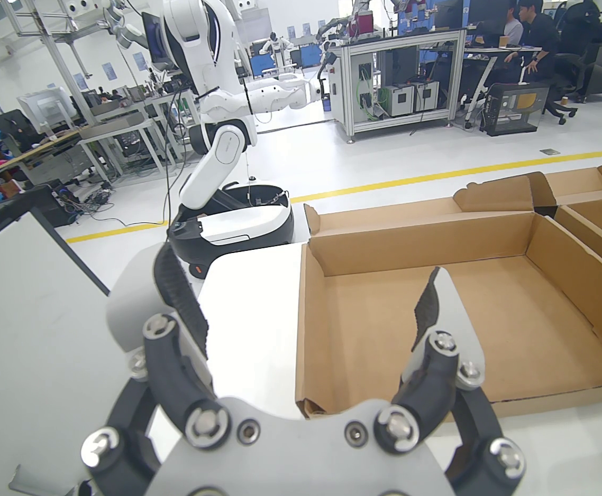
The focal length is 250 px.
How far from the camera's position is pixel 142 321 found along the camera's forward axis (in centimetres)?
8.4

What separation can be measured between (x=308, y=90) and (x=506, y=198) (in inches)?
34.09

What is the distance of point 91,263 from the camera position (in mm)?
1958

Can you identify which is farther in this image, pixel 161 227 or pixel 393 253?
pixel 161 227

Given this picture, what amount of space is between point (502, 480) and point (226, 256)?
467mm

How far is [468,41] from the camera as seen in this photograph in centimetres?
253.5

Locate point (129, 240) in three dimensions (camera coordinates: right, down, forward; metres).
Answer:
(-1.491, -0.070, 2.151)

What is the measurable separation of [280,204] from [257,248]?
35.7 cm

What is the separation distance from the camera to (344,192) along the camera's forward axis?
82.47 inches

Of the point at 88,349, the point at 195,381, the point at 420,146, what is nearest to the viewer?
the point at 195,381

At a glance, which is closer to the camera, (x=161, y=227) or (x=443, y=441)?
(x=443, y=441)

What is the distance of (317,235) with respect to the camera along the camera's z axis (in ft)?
1.20

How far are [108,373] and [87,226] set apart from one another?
111.32 inches

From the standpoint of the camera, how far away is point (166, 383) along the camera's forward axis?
70mm

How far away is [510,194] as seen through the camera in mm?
363

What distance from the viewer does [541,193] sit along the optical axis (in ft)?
1.10

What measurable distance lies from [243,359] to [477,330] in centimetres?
28.0

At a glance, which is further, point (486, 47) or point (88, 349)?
point (486, 47)

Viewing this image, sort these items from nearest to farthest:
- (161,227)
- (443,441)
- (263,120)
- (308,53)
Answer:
(443,441), (161,227), (263,120), (308,53)

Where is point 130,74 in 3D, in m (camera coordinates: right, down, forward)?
(-2.826, -2.894, 4.055)

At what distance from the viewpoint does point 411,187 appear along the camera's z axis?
1968 millimetres

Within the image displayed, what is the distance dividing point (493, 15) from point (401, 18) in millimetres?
1117

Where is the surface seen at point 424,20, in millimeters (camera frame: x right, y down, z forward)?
(1384, -2556, 2721)
